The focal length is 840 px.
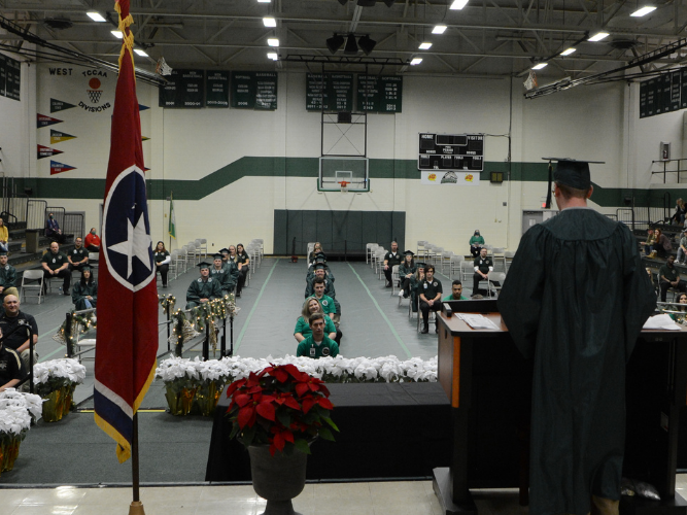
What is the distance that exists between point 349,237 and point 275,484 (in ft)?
85.7

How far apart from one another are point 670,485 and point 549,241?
1.53 metres

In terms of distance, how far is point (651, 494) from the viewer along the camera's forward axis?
13.0 feet

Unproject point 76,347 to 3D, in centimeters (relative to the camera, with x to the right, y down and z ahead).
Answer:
(-345, 118, 1156)

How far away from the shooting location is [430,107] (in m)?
29.9

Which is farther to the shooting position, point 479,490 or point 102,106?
point 102,106

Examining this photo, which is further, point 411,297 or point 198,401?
point 411,297

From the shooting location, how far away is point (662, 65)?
85.8 ft

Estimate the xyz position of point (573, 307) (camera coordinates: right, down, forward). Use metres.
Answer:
(0.95, 0.21, 3.39)

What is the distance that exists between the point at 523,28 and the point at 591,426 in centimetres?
1710

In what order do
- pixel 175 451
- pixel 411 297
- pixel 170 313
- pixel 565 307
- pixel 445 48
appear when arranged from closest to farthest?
pixel 565 307 < pixel 175 451 < pixel 170 313 < pixel 411 297 < pixel 445 48

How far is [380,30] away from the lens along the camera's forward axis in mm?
26006

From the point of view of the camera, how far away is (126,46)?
160 inches

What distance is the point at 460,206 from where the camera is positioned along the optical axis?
3026 cm

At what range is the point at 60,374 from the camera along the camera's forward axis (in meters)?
8.37

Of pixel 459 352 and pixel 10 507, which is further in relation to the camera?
pixel 10 507

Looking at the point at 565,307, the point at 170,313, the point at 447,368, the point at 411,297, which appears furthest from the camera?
the point at 411,297

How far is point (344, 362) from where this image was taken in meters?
8.29

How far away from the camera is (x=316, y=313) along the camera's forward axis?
374 inches

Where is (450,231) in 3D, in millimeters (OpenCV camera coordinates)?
(3946, -966, 30450)

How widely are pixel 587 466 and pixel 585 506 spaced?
171 mm

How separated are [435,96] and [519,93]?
309 cm

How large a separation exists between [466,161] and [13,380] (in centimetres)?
2359
